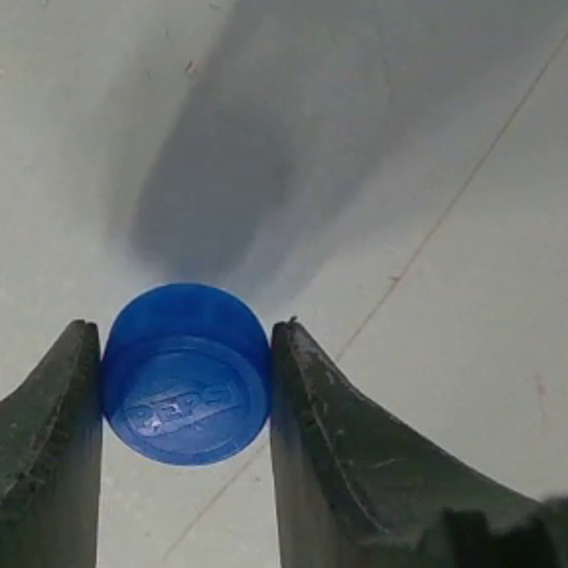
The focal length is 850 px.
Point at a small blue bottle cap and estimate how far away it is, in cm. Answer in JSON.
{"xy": [188, 354], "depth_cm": 13.1}
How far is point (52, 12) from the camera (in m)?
0.142
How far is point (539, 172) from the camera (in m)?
0.154
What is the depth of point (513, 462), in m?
0.182
